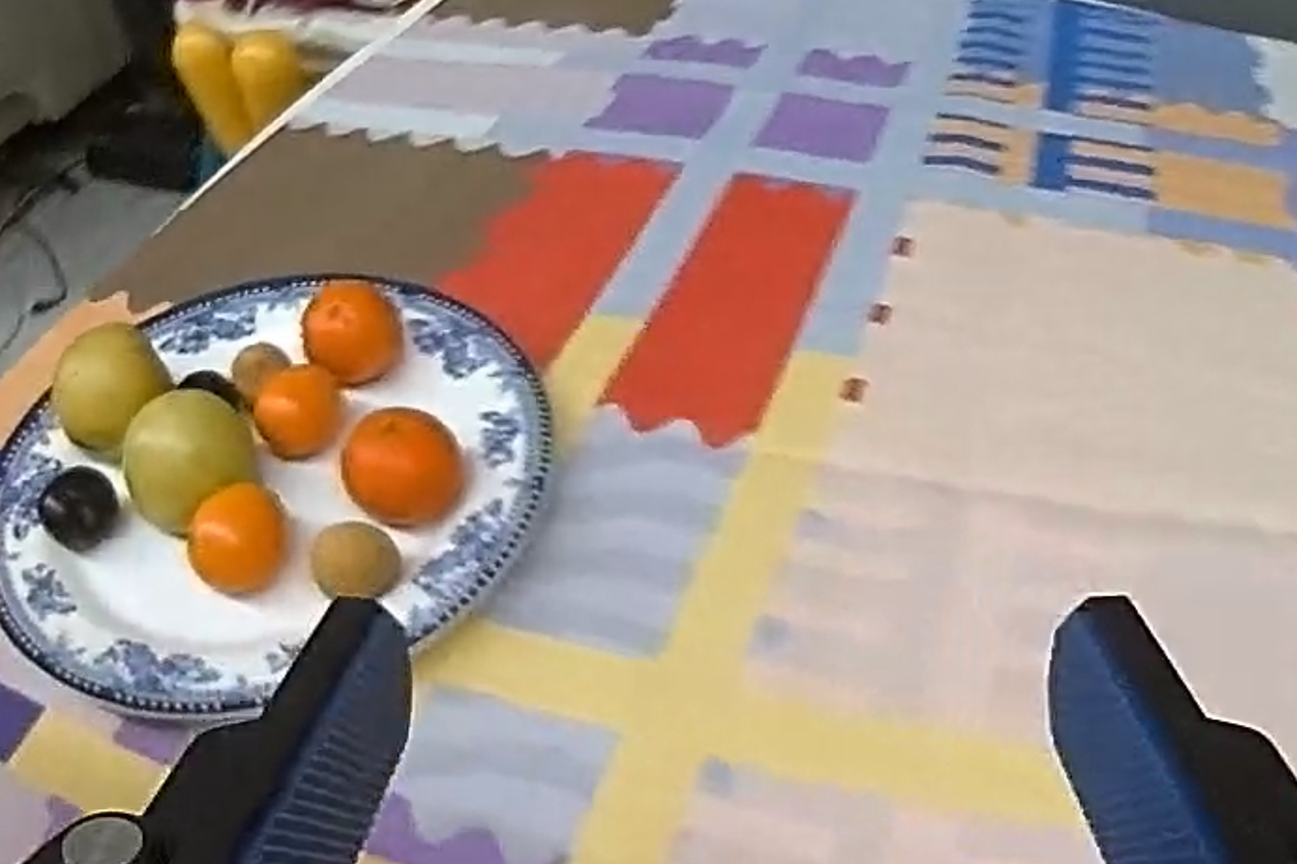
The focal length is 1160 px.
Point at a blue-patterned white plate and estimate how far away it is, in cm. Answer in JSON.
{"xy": [113, 621], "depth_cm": 33.0}
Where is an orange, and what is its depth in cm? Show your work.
Pixel: (405, 469)
Endpoints: (359, 423), (447, 511)
Apparent span = sqrt((447 - 359)^2 + (511 - 423)^2) = 124 px
True span: about 4.1 cm
Depth = focal length * true span / apparent span = 1160 * 4.1 / 124 = 38.4 cm
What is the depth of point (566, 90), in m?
0.63
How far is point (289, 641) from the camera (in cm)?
32.7
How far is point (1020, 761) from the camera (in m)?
0.30
